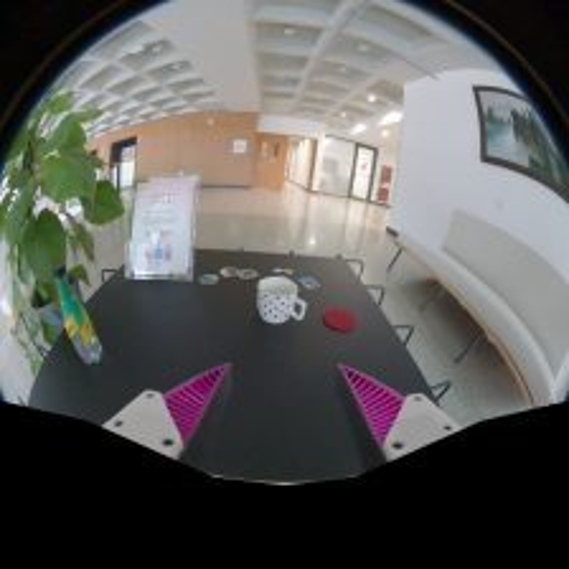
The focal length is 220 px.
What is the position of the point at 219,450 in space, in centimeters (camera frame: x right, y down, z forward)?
(-9.2, 23.7, 23.7)

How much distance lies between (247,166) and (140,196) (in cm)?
721.0

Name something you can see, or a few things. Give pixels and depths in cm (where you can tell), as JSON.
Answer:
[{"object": "clear sign stand", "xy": [161, 229]}, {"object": "green bottle", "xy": [74, 318]}, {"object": "white mug", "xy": [278, 303], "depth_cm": 49.0}, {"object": "leafy green plant", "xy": [44, 242]}, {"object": "dark table", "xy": [255, 382], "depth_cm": 36.5}, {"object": "white sofa", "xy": [496, 267]}]

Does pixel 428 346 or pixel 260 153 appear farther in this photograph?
pixel 260 153

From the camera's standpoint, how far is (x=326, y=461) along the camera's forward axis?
0.239m

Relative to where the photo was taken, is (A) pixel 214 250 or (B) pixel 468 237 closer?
(A) pixel 214 250

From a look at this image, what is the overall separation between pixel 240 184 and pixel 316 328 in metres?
7.511

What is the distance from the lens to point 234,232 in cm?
263.9

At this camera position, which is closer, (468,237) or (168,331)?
(168,331)

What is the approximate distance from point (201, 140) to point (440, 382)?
828.2 centimetres

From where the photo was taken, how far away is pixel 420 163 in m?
2.388

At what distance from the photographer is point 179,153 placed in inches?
240.25

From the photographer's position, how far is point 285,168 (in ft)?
23.217

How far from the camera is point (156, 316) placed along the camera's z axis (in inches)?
18.71

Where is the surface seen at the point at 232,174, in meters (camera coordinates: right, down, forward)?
(-1.782, -3.739, 6.768)

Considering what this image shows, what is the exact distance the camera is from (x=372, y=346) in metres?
0.482

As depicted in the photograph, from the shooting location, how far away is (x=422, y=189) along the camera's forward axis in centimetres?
242.1

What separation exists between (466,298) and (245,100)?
6416 mm
